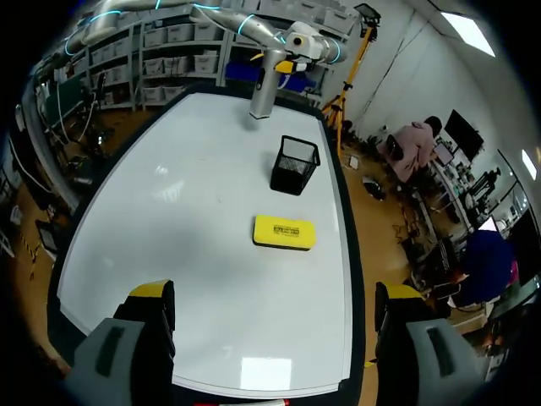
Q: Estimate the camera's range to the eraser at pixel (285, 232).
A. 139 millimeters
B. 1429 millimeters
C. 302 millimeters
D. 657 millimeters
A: C
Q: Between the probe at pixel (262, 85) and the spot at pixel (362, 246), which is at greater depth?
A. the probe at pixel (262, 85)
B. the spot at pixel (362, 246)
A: B
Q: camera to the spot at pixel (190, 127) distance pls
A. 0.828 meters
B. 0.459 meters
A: B
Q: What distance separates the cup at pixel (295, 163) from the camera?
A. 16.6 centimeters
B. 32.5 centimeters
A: B
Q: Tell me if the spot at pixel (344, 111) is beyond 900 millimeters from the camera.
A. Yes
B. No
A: A
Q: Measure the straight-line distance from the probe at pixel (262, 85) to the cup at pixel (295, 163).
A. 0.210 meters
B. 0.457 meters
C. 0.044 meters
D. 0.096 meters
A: A
